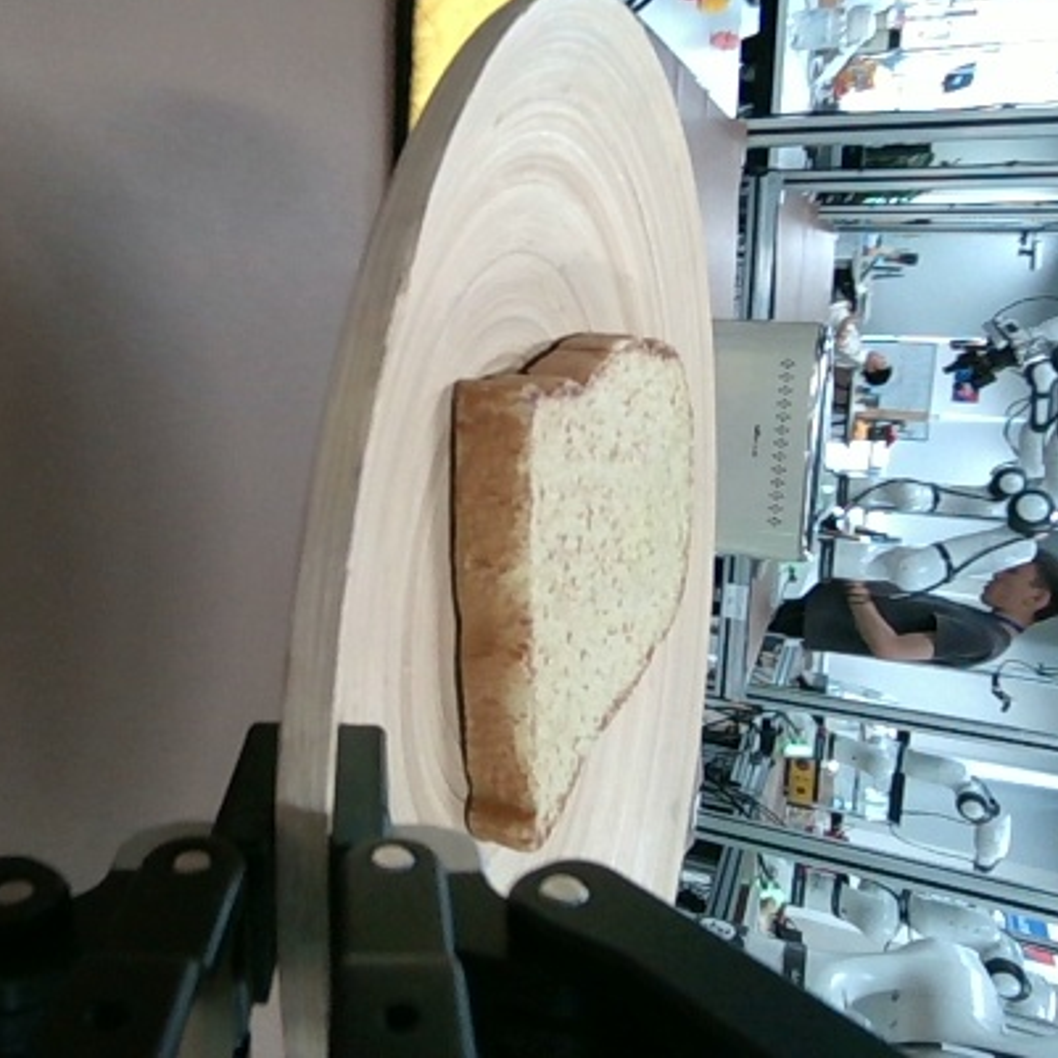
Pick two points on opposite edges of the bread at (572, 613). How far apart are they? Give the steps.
True span: about 11.4 cm
Edges: (572, 339), (572, 792)
Span in the image = 792 - 339 = 453 px
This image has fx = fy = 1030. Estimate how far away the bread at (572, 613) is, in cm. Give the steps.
Distance from the camera = focal length * true span / span in the image = 1030 * 11.4 / 453 = 25.9 cm
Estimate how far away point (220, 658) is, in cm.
40.8
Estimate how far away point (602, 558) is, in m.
0.262
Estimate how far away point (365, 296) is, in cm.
14.8
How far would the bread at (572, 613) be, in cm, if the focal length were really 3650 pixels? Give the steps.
Distance from the camera = focal length * true span / span in the image = 3650 * 11.4 / 453 = 91.9 cm
